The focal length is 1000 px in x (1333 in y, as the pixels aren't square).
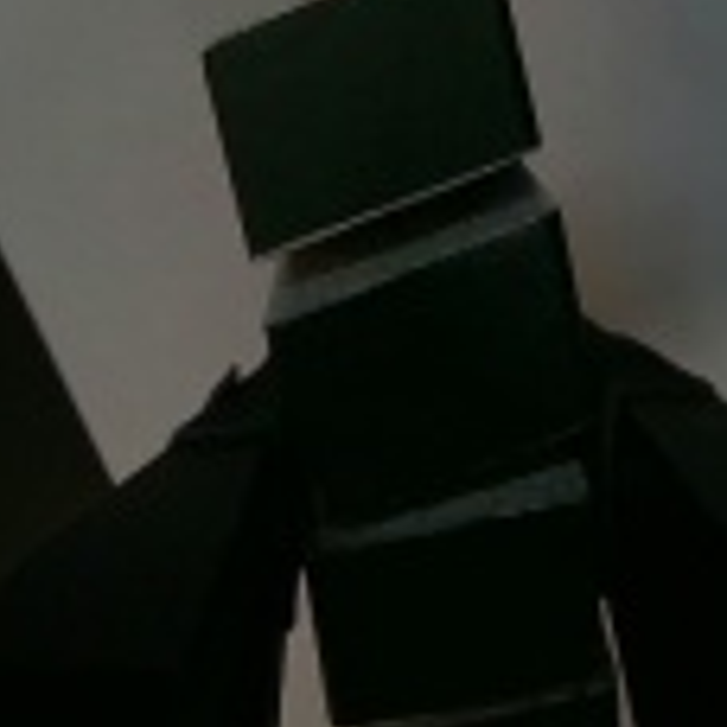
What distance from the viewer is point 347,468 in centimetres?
11.0

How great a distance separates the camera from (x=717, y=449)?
0.331ft

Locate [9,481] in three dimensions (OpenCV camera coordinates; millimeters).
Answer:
(-108, 27, 310)

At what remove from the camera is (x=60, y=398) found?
29.4 centimetres

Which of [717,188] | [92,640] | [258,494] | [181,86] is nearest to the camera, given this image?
[92,640]

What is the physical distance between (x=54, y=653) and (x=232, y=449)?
3.4 centimetres

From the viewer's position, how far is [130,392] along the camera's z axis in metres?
0.282

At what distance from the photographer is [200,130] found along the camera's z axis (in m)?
0.254

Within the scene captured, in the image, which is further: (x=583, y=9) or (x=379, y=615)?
(x=583, y=9)

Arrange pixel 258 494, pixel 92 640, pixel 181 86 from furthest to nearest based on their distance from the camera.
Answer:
pixel 181 86 > pixel 258 494 > pixel 92 640

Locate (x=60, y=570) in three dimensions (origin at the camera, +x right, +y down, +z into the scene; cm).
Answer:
(-2.6, 1.3, 8.8)

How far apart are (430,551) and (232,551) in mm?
29

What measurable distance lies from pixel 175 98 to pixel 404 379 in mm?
165

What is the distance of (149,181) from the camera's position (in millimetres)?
264

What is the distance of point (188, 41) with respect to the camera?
250 mm

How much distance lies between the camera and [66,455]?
298mm

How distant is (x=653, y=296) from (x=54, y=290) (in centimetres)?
16.7

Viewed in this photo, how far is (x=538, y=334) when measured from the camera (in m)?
0.106

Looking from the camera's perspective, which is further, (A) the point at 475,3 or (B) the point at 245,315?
(B) the point at 245,315

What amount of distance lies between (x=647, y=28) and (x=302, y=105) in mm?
120

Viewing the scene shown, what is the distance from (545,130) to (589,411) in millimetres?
117

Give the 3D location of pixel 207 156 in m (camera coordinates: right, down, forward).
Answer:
(-0.040, -0.040, 0.255)
